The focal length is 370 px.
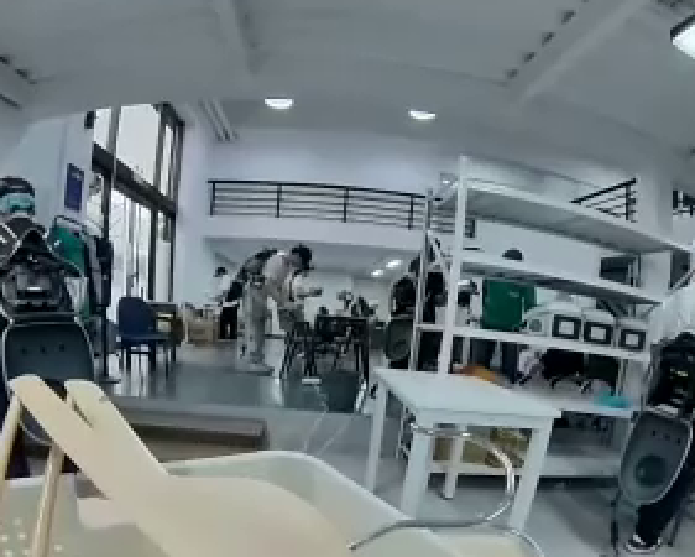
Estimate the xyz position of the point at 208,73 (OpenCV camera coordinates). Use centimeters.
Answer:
(-96.5, -158.3, 269.3)

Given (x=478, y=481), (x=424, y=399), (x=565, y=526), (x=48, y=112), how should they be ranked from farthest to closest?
(x=48, y=112)
(x=478, y=481)
(x=565, y=526)
(x=424, y=399)

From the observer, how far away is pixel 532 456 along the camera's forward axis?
128.1cm

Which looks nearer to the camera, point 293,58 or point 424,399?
point 424,399

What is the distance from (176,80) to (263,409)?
2601 millimetres

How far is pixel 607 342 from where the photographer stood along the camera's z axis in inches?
93.58

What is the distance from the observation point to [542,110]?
2928 millimetres

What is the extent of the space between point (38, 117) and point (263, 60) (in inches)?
76.26

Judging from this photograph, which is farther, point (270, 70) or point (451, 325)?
point (270, 70)

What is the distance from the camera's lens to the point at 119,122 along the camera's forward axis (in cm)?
490.3

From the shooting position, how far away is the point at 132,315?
344.3cm

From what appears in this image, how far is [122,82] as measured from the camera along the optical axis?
263.1 centimetres

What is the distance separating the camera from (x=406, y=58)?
272.4cm

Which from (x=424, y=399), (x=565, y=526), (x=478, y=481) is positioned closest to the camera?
(x=424, y=399)

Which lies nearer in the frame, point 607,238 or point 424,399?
point 424,399

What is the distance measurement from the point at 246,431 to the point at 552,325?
2119 millimetres

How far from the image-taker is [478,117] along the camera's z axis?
2.915 m

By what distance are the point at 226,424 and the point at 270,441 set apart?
0.365 m

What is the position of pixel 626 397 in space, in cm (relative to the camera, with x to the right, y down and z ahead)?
(239.3, 83.5, 274.6)

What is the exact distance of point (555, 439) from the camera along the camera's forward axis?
2680 mm

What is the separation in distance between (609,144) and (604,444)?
2.485 metres

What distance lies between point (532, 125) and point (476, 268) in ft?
4.827

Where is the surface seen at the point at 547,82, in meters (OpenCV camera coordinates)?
(1.313, -1.341, 2.404)
